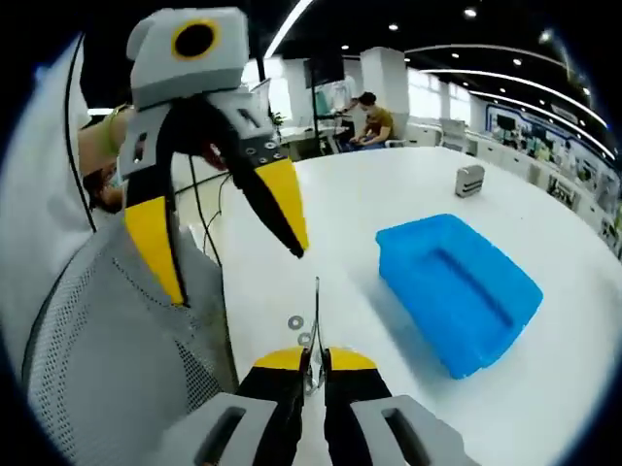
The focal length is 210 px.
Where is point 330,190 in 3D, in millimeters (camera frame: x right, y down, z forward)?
(38, -130, 443)

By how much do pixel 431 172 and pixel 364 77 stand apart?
4.12 meters

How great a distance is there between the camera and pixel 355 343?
0.543 feet

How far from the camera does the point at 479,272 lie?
17.9cm

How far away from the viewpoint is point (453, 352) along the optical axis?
114 millimetres

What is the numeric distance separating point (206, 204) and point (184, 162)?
5.624ft

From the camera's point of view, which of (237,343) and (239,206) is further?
(239,206)

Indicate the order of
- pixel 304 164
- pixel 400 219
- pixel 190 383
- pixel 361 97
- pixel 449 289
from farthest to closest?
pixel 361 97 → pixel 304 164 → pixel 400 219 → pixel 449 289 → pixel 190 383

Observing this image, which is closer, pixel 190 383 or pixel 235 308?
pixel 190 383

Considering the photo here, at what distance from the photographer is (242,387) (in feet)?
0.19

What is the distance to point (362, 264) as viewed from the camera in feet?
0.80

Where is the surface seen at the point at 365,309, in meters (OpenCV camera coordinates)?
(0.052, 0.060, 0.194)

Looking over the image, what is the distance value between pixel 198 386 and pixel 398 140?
2407 millimetres

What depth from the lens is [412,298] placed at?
0.544 feet

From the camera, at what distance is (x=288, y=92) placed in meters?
3.37

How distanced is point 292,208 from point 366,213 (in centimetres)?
27.9

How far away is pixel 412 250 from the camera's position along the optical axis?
8.90 inches

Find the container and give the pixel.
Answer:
(457, 292)
